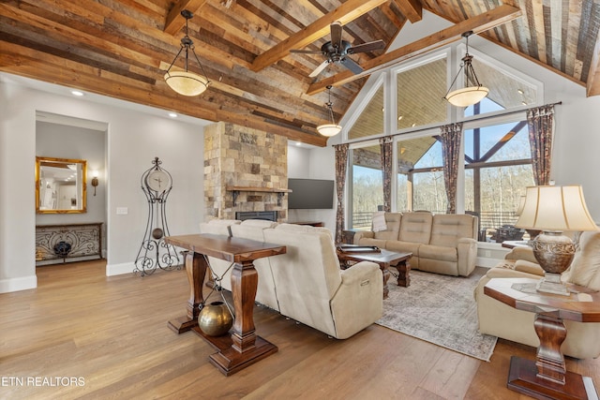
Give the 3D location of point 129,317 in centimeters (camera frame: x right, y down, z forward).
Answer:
(-190, 131, 304)

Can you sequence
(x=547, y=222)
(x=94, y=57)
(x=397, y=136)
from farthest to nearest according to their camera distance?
(x=397, y=136), (x=94, y=57), (x=547, y=222)

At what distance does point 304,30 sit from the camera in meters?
4.34

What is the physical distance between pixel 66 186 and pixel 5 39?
3179mm

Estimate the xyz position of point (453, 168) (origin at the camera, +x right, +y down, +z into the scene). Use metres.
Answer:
(3.28, -0.68, 5.83)

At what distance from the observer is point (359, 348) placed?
7.88 ft

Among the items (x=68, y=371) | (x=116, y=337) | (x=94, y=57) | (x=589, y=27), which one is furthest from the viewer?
(x=94, y=57)

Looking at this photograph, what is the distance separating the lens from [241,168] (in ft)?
20.0

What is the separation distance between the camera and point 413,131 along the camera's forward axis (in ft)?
21.5

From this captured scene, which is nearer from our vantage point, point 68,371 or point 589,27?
point 68,371

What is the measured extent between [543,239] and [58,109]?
6.32 m

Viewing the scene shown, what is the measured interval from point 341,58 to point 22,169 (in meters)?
4.92

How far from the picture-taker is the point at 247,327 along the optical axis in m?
2.25

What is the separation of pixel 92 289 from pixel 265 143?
4.37 meters

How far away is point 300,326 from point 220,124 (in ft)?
14.8

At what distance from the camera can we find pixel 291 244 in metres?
2.41

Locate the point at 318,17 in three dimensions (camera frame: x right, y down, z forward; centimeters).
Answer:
(35, -350, 522)

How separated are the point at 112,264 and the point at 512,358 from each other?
565 centimetres

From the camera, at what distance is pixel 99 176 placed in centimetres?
636

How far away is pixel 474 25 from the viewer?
4.45 metres

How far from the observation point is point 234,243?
257 centimetres

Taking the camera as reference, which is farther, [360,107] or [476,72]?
[360,107]

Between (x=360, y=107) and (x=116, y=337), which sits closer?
(x=116, y=337)
